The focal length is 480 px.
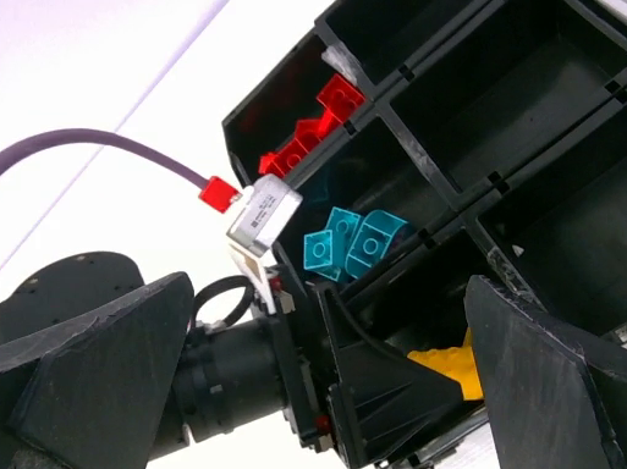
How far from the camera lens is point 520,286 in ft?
0.939

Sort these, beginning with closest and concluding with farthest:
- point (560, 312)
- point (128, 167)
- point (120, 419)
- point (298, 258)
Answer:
point (120, 419)
point (560, 312)
point (298, 258)
point (128, 167)

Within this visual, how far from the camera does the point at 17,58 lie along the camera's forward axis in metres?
0.625

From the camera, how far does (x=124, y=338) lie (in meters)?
0.110

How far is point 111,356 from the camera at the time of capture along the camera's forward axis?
10.4 centimetres

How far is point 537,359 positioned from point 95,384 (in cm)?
8.8

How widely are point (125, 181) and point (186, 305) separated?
58.6 cm

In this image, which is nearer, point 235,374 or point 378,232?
point 235,374

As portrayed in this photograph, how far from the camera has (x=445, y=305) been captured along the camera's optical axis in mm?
386

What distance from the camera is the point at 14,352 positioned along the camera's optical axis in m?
0.090

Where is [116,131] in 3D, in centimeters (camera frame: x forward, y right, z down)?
(74.8, -30.0, -15.8)

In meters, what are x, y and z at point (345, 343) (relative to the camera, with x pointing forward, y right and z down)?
(0.252, 0.017, 0.057)

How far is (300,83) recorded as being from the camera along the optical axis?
45.5 centimetres

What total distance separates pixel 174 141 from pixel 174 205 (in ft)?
0.323

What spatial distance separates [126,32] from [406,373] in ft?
1.998

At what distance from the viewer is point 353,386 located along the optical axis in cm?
25.3

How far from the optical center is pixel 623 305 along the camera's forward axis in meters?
0.316

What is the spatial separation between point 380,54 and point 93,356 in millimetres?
445

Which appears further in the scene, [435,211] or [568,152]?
[435,211]

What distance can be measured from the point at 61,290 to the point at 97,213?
1.764 feet

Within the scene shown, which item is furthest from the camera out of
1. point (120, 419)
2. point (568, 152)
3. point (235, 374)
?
point (568, 152)

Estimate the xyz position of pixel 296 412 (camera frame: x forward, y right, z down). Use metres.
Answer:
(0.257, -0.009, 0.094)

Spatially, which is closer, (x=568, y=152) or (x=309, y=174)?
(x=568, y=152)
